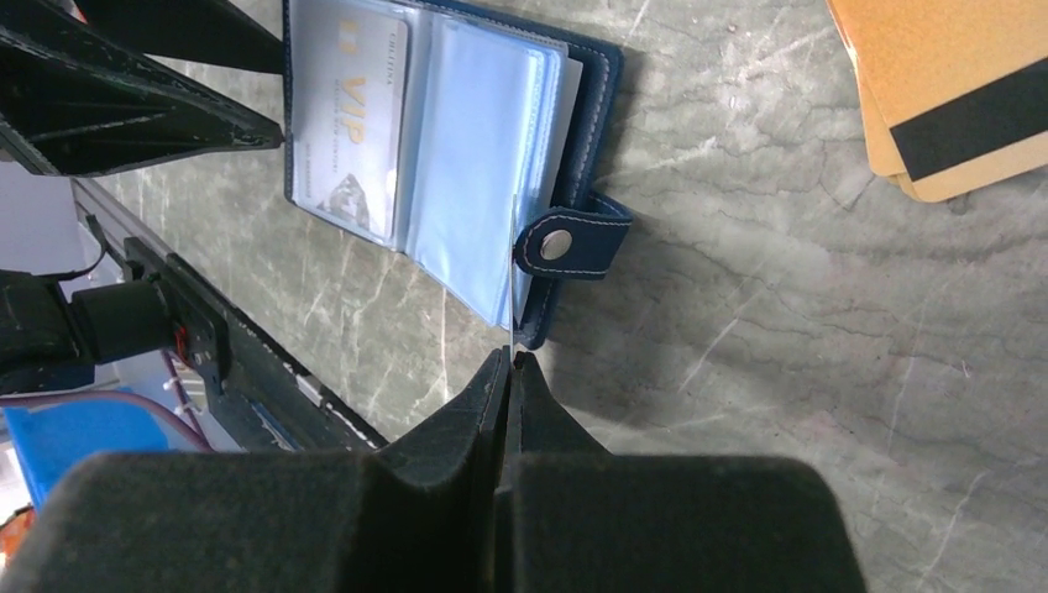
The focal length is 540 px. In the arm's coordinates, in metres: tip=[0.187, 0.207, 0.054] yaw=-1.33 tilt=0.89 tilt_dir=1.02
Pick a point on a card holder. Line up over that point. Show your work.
Card holder: at (475, 166)
Going straight down, the gripper lands at: (605, 321)
Error right in the picture ≈ -0.044 m
Error up in the picture ≈ 0.050 m
Picture right, in the arm's axes = (cos(yaw), sin(yaw)) = (cos(-1.33), sin(-1.33)) = (0.238, -0.971)
Picture up, in the arm's axes = (-sin(yaw), cos(yaw)) = (0.971, 0.238)
Move = error right * picture right + error up * picture up = -0.044 * (0.238, -0.971) + 0.050 * (0.971, 0.238) = (0.038, 0.055) m
Goal = tip + move = (0.187, 0.207) + (0.038, 0.055) = (0.225, 0.262) m
Length of the move = sqrt(0.038^2 + 0.055^2) = 0.067 m
Lined up already (within 0.02 m)? 0.067 >= 0.02, so no
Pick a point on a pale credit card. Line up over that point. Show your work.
Pale credit card: at (347, 37)
Going straight down, the gripper lands at: (605, 321)
Error right in the picture ≈ -0.107 m
Error up in the picture ≈ 0.097 m
Picture right, in the arm's axes = (cos(yaw), sin(yaw)) = (cos(-1.33), sin(-1.33)) = (0.238, -0.971)
Picture up, in the arm's axes = (-sin(yaw), cos(yaw)) = (0.971, 0.238)
Move = error right * picture right + error up * picture up = -0.107 * (0.238, -0.971) + 0.097 * (0.971, 0.238) = (0.069, 0.127) m
Goal = tip + move = (0.187, 0.207) + (0.069, 0.127) = (0.256, 0.334) m
Length of the move = sqrt(0.069^2 + 0.127^2) = 0.145 m
Lined up already (within 0.02 m)? 0.145 >= 0.02, so no
